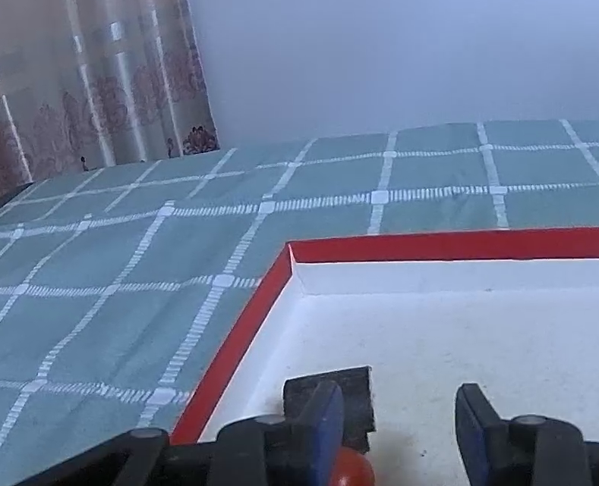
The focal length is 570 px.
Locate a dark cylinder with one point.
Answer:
(351, 396)

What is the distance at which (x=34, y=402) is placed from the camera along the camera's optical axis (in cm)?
28.3

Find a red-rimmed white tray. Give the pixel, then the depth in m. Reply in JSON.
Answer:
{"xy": [537, 243], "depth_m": 0.279}

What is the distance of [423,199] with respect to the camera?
416mm

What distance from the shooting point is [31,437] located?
0.842 ft

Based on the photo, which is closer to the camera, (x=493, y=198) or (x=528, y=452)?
(x=528, y=452)

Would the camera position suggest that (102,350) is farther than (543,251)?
Yes

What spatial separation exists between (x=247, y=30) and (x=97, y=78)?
0.34 metres

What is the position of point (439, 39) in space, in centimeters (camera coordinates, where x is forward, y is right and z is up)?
(99.4, 25.3, 38.7)

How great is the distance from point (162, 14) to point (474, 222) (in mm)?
1087

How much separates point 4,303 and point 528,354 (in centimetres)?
36.7

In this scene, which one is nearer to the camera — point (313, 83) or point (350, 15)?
point (350, 15)

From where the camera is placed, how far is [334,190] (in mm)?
457

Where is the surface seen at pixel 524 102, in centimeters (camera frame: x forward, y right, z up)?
(97.5, 41.3, 26.7)

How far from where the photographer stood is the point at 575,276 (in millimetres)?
272

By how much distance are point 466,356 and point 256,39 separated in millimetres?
1058

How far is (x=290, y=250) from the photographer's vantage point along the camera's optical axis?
0.32 meters

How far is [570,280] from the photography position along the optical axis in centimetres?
27.3

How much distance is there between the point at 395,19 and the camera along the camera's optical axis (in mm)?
1014
